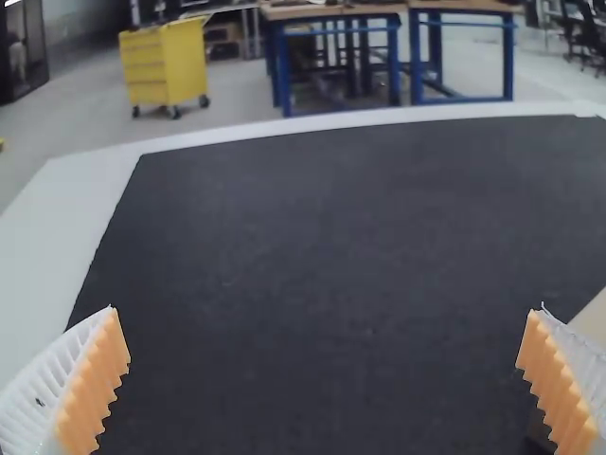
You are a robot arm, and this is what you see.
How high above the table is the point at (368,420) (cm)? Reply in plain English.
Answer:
Its height is 0.0 centimetres.
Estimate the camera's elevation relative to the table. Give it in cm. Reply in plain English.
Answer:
The camera is at 27.9 centimetres.
